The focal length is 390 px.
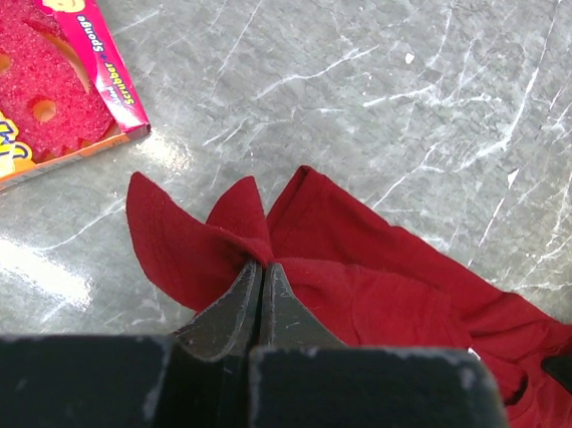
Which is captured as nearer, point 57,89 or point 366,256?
point 57,89

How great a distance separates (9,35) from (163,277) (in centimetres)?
18.0

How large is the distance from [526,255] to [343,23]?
12.63 inches

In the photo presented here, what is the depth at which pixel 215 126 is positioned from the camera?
0.31 m

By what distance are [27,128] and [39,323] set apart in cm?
13.7

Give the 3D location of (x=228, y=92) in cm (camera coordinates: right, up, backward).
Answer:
(-4.6, 9.6, -31.4)

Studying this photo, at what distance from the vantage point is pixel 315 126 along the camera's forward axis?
342 millimetres

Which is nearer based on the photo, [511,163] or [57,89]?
[57,89]

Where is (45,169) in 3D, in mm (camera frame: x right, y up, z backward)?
(-154, 28, -249)

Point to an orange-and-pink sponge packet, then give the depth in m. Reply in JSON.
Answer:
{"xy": [33, 80], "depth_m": 0.233}

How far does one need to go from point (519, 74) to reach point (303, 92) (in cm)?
25.6

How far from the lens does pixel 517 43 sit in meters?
0.42

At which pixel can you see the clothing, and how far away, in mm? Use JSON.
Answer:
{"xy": [384, 301], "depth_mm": 369}

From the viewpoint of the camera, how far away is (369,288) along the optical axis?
361 millimetres

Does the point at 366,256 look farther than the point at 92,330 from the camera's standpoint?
Yes

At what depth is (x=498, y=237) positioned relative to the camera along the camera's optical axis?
424mm

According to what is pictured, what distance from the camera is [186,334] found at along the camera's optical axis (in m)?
0.08

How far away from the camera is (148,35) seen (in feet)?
0.95

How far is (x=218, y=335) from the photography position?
0.08 meters
